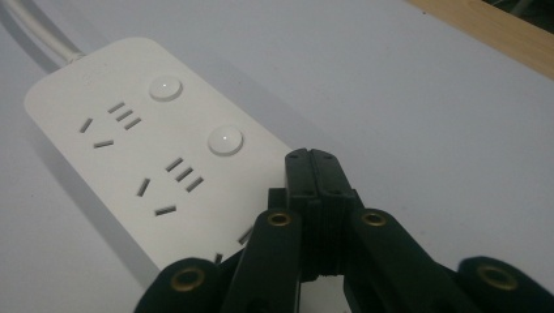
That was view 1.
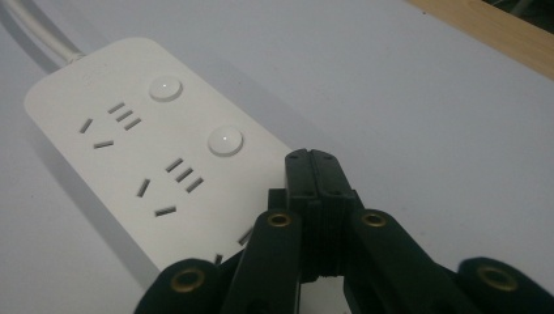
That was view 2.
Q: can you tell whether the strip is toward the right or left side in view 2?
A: Left.
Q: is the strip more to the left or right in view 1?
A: Left.
